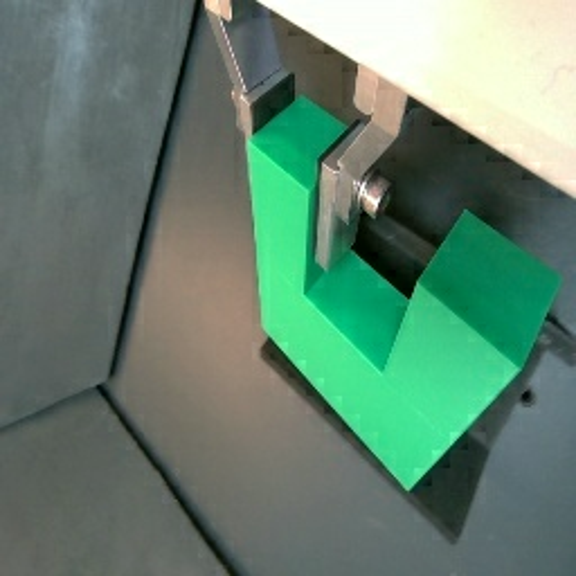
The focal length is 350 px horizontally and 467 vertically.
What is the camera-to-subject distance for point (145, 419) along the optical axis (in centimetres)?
31.6

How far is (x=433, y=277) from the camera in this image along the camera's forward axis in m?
0.10

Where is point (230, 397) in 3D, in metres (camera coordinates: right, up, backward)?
(-0.039, -0.062, -0.266)

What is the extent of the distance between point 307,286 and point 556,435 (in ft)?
0.44

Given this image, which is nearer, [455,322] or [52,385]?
[455,322]

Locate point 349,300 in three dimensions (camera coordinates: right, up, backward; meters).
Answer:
(0.029, -0.004, -0.148)

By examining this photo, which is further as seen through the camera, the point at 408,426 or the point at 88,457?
the point at 88,457

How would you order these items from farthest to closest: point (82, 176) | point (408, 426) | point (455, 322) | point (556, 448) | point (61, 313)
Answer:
point (61, 313), point (82, 176), point (556, 448), point (408, 426), point (455, 322)

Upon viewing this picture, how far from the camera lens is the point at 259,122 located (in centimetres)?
12.8

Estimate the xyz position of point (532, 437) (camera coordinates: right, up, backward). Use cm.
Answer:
(12.4, -5.6, -17.2)

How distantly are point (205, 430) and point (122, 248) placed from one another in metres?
0.13

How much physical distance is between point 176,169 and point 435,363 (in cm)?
23.0

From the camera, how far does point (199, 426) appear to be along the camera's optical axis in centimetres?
28.4

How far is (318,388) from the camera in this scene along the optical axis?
179 mm

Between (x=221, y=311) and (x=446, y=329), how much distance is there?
0.620 ft

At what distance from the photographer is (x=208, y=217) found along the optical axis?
0.868 feet

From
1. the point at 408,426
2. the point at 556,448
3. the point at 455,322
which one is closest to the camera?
the point at 455,322

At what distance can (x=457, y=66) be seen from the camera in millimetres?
63

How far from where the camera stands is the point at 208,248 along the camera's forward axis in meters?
0.27

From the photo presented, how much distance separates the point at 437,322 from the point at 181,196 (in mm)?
224

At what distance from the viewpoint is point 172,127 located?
27.5 centimetres

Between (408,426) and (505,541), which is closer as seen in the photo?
(408,426)

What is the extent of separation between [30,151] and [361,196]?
264mm
